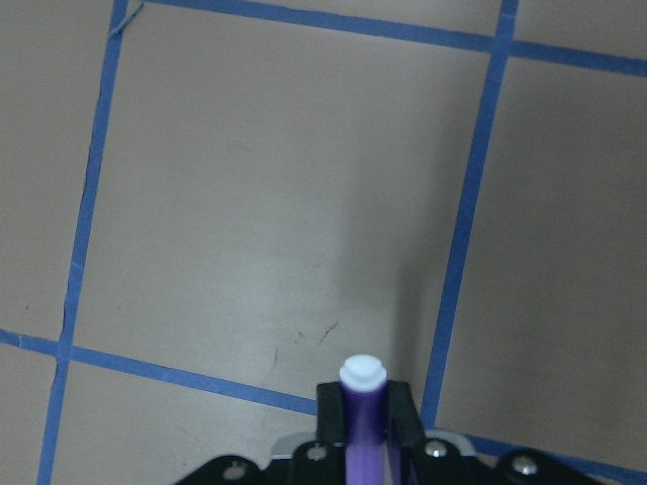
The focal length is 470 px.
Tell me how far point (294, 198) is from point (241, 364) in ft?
0.369

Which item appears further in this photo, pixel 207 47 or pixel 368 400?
pixel 207 47

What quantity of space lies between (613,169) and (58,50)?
1.172 ft

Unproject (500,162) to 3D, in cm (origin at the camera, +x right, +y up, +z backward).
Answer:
(10.5, 5.0, -28.3)

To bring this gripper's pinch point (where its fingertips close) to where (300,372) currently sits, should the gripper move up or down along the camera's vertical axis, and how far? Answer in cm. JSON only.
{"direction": "down", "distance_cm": 2.4}

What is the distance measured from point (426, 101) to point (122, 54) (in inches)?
7.75

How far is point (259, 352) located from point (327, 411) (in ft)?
0.567

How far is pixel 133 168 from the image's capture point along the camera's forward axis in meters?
0.305

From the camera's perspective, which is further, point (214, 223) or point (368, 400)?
point (214, 223)

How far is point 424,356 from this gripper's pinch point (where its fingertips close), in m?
0.140

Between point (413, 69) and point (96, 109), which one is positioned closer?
point (413, 69)

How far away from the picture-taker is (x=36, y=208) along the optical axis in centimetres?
31.3

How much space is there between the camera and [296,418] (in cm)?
30.1

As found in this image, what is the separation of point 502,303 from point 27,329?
312 mm

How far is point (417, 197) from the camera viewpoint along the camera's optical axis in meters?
0.288

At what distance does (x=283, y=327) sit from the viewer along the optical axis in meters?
0.299

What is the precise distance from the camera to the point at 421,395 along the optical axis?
0.292 m

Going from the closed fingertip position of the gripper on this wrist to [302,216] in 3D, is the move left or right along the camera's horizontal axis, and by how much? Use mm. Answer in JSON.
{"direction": "left", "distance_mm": 27}

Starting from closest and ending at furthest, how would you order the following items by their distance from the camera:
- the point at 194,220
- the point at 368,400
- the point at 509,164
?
the point at 368,400
the point at 509,164
the point at 194,220

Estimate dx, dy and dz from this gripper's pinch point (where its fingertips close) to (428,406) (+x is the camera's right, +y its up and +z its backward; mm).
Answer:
(51, -44, -132)

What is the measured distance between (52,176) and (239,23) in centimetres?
15.9

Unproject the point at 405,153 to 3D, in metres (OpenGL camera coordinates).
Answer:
(0.049, 0.056, -0.288)

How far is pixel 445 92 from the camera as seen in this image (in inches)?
11.20

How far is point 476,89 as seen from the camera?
0.283m

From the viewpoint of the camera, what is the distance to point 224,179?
300 mm

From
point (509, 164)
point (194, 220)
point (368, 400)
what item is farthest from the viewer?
point (194, 220)

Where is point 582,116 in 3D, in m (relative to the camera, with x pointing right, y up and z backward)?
(0.152, 0.076, -0.277)
